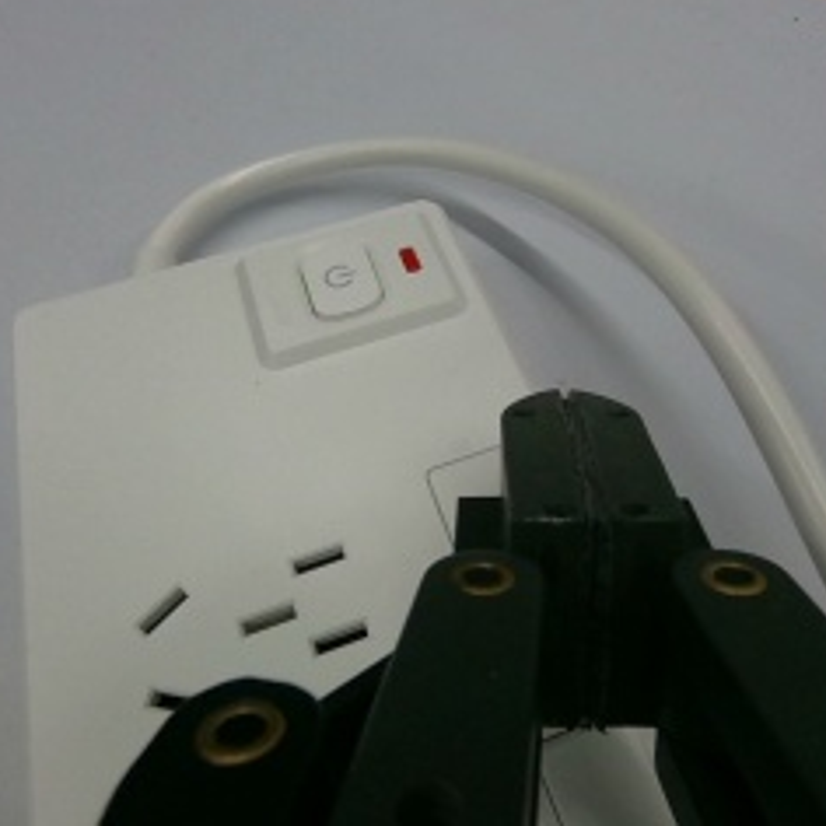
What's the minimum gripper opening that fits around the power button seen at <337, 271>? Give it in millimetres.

Best guess: 12 millimetres.

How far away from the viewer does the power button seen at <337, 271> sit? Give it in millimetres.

I'd estimate 143 millimetres.

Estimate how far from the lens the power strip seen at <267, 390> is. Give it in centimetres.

The depth is 13.1 centimetres.

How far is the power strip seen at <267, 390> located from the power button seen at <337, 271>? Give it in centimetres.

It's about 2.7 centimetres.

